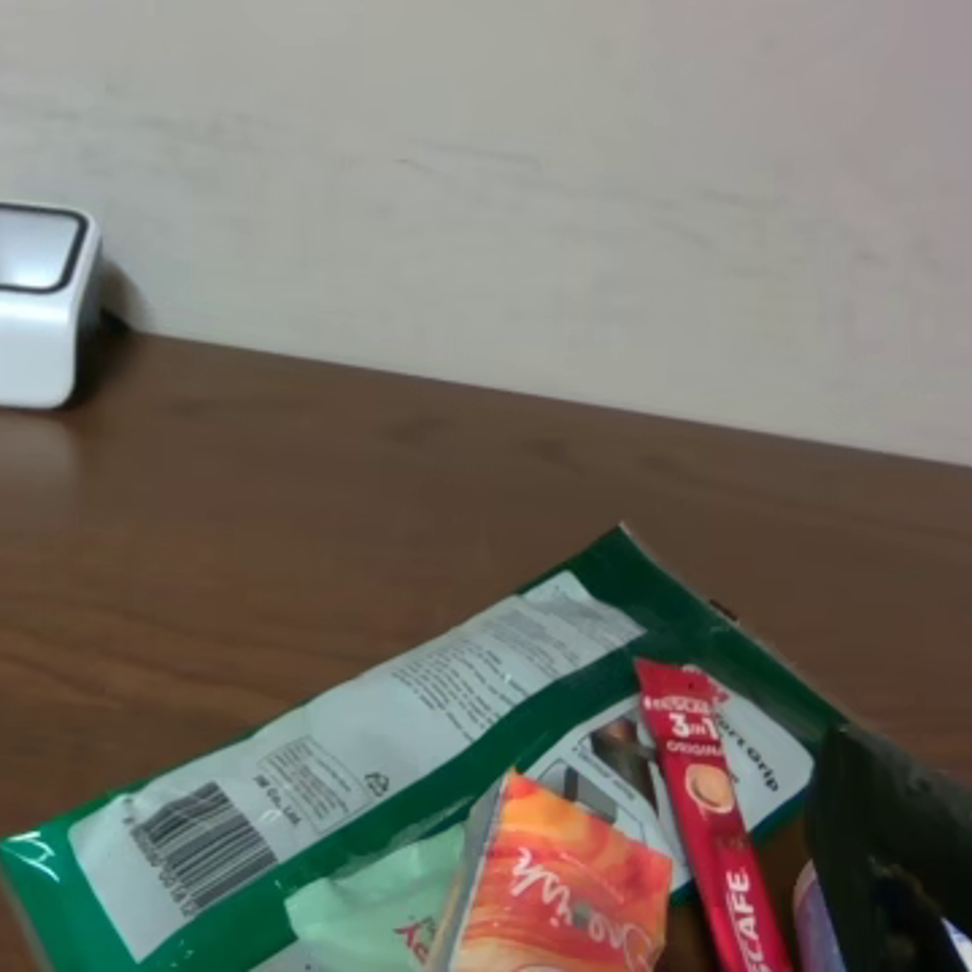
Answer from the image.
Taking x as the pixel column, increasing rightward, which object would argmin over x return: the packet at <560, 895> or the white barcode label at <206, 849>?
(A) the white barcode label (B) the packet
A
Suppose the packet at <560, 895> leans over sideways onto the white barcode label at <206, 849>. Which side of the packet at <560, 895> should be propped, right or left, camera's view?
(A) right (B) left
B
